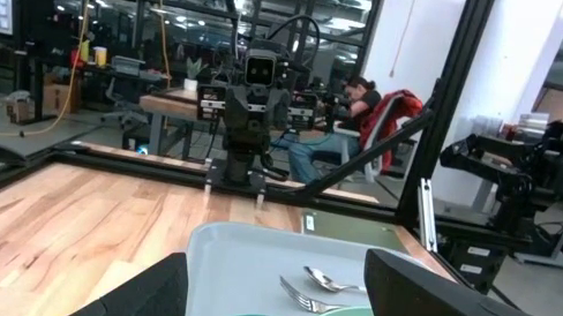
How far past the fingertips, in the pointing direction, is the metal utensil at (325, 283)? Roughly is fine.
around 32 centimetres

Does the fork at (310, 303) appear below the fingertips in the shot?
yes

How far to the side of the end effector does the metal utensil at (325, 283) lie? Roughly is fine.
10 centimetres right

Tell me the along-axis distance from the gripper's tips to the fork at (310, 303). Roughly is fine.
around 28 centimetres

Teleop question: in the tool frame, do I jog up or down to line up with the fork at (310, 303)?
down

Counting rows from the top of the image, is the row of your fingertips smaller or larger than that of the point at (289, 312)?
smaller

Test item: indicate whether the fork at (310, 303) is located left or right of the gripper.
right

